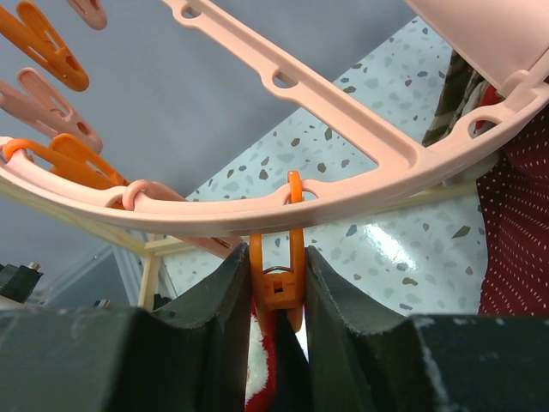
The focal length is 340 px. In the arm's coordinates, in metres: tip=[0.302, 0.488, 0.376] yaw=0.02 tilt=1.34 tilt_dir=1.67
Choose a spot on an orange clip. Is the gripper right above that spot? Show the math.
Orange clip: at (276, 291)
Where the gripper would land: (278, 251)
Gap right in the picture: about 0.007 m
Gap up in the picture: about -0.022 m
Picture right, in the arm's axes = (cos(yaw), sin(yaw)) = (cos(0.02), sin(0.02)) = (1.000, 0.020)
Picture up, in the arm's axes = (-sin(yaw), cos(yaw)) = (-0.020, 1.000)
Move = gap right * picture right + gap up * picture up = 0.007 * (1.000, 0.020) + (-0.022) * (-0.020, 1.000) = (0.007, -0.022) m
Goal = tip + move = (0.302, 0.488) + (0.007, -0.022) = (0.309, 0.466) m
Distance to move = sqrt(0.007^2 + (-0.022)^2) = 0.023 m
Lined up (within 0.02 m)? 0.023 >= 0.02, so no
